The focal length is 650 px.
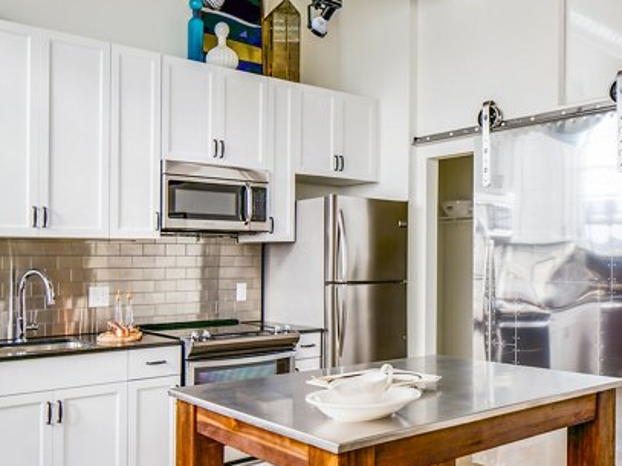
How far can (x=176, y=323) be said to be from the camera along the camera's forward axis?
4380mm

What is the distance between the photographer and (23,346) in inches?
139

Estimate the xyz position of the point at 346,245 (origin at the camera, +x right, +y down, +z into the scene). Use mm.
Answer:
(236, 83, 4375)

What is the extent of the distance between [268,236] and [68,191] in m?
1.41

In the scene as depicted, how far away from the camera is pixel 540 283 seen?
13.6ft

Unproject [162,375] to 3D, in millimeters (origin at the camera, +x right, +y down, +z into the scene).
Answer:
(-831, 796, 3605)

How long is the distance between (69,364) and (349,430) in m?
2.02

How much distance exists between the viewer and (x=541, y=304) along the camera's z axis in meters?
4.12

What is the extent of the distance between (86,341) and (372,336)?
6.23 feet

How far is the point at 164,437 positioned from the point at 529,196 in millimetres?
2699

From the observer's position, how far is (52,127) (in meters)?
3.49

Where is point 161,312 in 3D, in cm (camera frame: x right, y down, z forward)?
(-100, 53, 432)

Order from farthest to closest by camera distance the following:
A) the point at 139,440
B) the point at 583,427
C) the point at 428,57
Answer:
1. the point at 428,57
2. the point at 139,440
3. the point at 583,427

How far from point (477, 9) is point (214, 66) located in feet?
6.20

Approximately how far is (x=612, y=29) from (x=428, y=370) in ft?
8.75

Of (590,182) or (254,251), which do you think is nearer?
(590,182)

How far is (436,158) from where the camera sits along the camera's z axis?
483 cm

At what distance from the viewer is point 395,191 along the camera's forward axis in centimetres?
494

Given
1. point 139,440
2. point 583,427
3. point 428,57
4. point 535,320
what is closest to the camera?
point 583,427

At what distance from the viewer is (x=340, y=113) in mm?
4853

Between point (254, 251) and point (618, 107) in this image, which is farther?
point (254, 251)

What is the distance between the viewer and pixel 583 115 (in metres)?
3.93

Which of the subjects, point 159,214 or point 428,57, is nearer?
point 159,214
